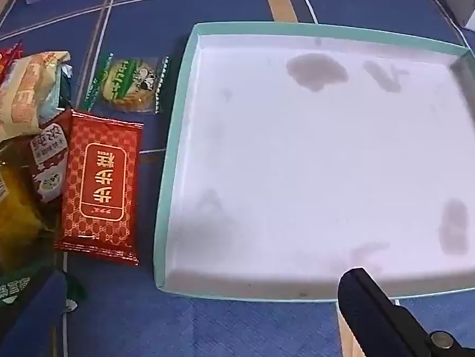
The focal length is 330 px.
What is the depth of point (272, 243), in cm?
21.6
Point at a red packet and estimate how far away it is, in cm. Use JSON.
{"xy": [100, 187], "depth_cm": 23.2}
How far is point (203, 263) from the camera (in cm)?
21.6
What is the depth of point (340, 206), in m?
0.220
